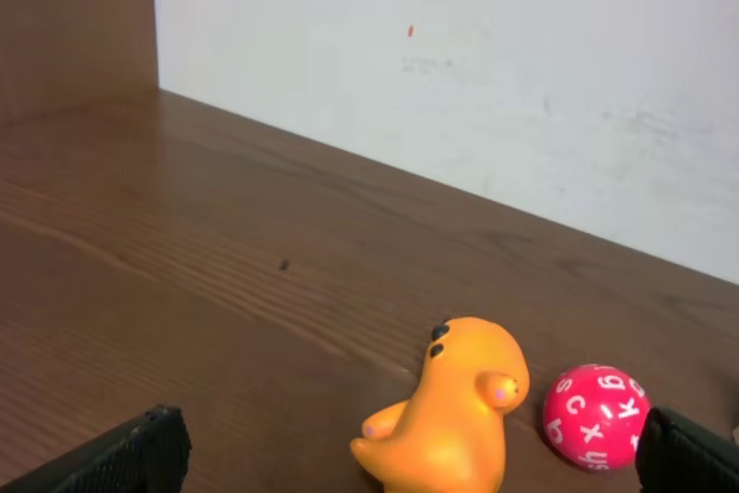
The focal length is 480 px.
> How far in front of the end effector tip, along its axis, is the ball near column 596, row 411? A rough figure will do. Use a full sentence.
The along-axis distance from the fingertips to the ball near column 596, row 411 works out to 14 centimeters.
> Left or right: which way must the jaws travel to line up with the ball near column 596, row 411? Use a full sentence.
To center on the ball near column 596, row 411, the arm must translate right.
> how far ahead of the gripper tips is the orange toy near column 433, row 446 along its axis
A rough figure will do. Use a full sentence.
The remaining forward travel before the fingers are even with the orange toy near column 433, row 446 is 9 centimeters.
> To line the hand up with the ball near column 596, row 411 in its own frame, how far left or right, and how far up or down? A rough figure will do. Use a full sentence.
The in-plane displacement from the gripper axis to the ball near column 596, row 411 amounts to 11 centimeters to the right and 13 centimeters down.
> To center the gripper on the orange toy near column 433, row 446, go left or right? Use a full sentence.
To bring the tool in line with the orange toy near column 433, row 446, nudge it right.
